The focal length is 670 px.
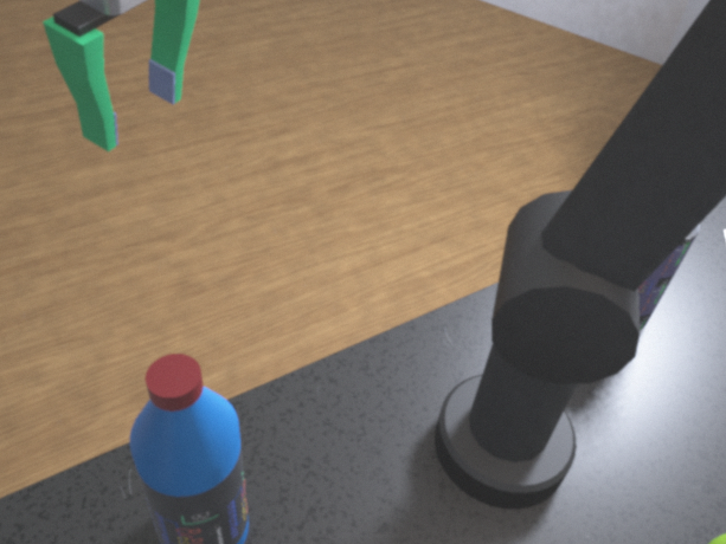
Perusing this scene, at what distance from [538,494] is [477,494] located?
4.6cm

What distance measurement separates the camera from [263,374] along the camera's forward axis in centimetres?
166.3

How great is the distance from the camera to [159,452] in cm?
38.3

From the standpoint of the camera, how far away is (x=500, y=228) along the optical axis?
212.8 cm

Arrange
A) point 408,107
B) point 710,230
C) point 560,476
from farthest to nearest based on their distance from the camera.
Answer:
point 408,107, point 710,230, point 560,476

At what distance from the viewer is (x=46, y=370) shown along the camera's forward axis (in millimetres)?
1623

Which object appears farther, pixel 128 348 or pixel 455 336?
pixel 128 348

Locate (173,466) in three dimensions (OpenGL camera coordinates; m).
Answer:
(-0.108, -0.111, -0.384)

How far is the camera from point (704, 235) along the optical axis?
0.79 metres

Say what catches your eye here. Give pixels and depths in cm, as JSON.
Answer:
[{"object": "bottle", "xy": [190, 460], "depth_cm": 38.5}]

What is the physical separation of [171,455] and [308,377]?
0.764 ft

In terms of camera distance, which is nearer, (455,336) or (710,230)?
(455,336)

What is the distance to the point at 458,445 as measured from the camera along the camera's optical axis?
0.53 metres

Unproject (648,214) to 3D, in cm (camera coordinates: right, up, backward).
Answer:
(14.5, 2.9, -34.4)

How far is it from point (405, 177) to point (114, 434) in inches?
49.14

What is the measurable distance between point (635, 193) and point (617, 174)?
13mm

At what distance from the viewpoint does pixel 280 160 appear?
2302 millimetres

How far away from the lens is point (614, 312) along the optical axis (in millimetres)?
375
